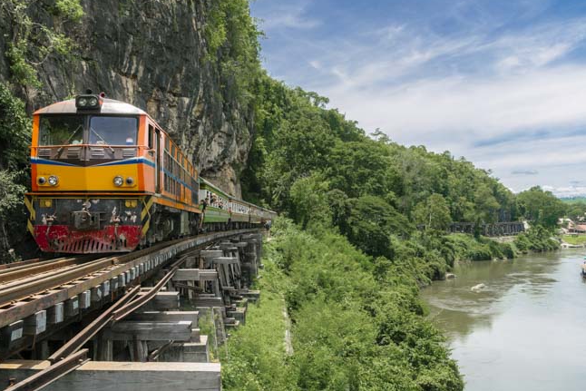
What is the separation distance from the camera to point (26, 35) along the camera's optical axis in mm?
11768

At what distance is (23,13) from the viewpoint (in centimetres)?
1204

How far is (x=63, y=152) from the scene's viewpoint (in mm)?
8847

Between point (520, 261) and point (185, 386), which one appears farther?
point (520, 261)

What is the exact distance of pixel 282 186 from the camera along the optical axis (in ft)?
157

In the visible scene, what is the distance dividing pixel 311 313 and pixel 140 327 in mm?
15247

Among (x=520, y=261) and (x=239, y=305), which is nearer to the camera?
(x=239, y=305)

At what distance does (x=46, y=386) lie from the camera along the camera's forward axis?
3.33 m

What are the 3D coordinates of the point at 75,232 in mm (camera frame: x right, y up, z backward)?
(-4103, -699, -8645)

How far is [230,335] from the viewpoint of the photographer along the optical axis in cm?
1418

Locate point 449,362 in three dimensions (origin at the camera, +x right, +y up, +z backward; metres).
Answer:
(6.30, -6.75, -19.21)

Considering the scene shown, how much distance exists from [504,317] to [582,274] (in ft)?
92.0

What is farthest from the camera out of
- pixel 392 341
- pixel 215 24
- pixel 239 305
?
pixel 215 24

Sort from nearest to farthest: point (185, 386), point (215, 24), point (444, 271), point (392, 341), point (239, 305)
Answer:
point (185, 386) → point (239, 305) → point (392, 341) → point (215, 24) → point (444, 271)

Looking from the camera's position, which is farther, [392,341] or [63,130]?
[392,341]

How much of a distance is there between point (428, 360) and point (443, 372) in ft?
4.37

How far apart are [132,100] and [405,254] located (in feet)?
116

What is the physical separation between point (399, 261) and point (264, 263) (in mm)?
20411

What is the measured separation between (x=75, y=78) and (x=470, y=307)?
30.5 metres

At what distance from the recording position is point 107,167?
887 cm

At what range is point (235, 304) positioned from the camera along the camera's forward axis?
55.8 feet

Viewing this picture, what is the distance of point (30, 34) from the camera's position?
40.6 feet

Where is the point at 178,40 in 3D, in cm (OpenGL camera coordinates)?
(-557, 749, -2282)
